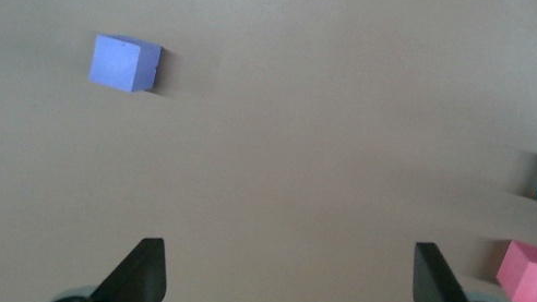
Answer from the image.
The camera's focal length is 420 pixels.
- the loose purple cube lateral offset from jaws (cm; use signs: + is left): 22.8
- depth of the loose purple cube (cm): 52.3
